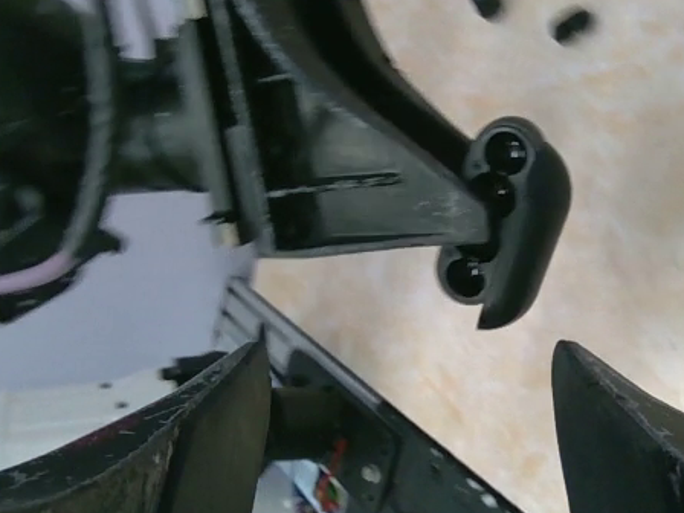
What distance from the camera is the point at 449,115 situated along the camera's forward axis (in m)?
0.518

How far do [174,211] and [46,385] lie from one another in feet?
0.788

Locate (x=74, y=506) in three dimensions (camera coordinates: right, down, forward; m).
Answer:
(-0.026, 0.025, 0.069)

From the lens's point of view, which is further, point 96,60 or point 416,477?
point 416,477

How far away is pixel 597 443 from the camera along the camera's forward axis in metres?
0.107

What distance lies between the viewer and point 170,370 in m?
0.519

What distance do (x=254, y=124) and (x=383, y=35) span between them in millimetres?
431

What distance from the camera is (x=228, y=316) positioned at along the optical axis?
84.1cm

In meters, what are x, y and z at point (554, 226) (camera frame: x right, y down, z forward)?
(0.064, -0.009, 0.193)

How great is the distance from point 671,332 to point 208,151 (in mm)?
249

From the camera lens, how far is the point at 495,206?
208 millimetres

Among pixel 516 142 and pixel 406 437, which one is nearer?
pixel 516 142

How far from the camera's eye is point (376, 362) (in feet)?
1.837

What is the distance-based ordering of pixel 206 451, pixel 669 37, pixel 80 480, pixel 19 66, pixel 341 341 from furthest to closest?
pixel 341 341 > pixel 669 37 > pixel 19 66 > pixel 206 451 > pixel 80 480

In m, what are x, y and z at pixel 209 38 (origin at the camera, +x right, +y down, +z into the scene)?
(-0.044, -0.074, 0.231)

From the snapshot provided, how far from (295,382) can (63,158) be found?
0.417 meters

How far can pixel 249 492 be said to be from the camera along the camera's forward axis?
131mm

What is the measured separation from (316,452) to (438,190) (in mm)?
410

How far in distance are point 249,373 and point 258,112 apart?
121 mm

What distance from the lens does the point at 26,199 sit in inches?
11.34

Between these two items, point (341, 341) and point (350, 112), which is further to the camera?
point (341, 341)

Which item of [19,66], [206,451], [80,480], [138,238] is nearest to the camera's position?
[80,480]

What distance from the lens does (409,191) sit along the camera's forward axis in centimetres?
21.5
